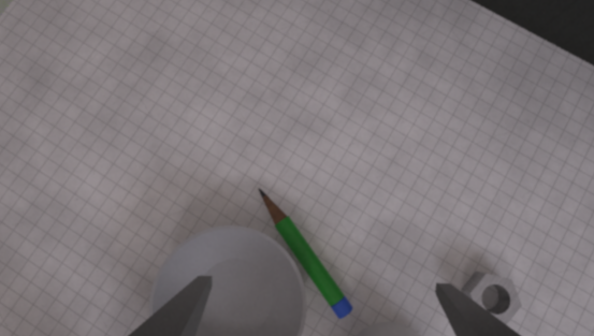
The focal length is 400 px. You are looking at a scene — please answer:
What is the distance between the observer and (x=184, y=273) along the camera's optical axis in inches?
13.86

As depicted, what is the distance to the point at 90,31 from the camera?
40.2 centimetres

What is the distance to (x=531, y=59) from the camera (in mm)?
399

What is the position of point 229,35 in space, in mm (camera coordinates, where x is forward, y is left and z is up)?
(402, 69, 134)

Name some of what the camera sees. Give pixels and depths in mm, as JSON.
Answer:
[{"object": "nut", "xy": [503, 289], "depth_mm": 353}, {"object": "bowl", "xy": [237, 305], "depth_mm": 360}, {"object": "marker", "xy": [308, 259], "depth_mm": 354}]

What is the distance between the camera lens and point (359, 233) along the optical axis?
1.226ft

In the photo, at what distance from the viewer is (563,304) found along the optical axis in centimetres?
36.6

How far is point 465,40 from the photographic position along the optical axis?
1.320 feet

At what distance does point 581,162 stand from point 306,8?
0.31 m

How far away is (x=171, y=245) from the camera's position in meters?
0.37

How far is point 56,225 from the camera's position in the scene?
37.3 centimetres

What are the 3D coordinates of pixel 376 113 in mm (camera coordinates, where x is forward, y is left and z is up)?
(391, -77, 54)
